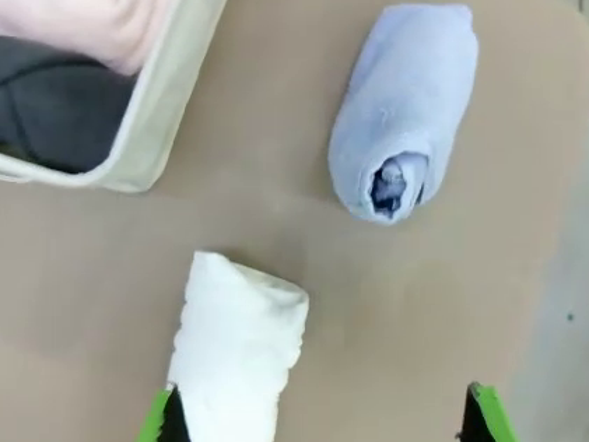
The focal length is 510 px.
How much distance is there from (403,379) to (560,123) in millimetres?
283

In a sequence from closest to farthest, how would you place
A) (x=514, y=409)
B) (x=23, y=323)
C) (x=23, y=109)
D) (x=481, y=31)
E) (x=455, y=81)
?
(x=23, y=109)
(x=455, y=81)
(x=23, y=323)
(x=481, y=31)
(x=514, y=409)

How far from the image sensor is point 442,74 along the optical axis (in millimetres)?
321

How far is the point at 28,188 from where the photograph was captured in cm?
38.9

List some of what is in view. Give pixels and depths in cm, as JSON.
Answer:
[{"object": "white roll", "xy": [234, 365], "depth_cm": 34.0}, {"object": "light blue cone", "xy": [403, 112], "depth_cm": 26.7}]

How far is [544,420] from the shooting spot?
145.2cm

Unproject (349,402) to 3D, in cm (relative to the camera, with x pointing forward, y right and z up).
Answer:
(42.1, 4.6, -15.7)

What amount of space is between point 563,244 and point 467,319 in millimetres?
1206

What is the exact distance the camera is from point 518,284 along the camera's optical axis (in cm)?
43.4

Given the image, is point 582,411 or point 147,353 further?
point 582,411

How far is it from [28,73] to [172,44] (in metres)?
0.105

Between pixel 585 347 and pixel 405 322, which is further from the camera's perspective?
pixel 585 347

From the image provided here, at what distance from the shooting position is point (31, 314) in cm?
39.2

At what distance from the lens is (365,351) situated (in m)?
0.421

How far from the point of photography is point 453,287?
0.427 m

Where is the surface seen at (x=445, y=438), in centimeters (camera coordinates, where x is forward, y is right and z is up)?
(43.2, 14.0, -20.3)

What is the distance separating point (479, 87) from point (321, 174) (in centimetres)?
16.5

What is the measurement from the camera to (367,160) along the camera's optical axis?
22.9cm
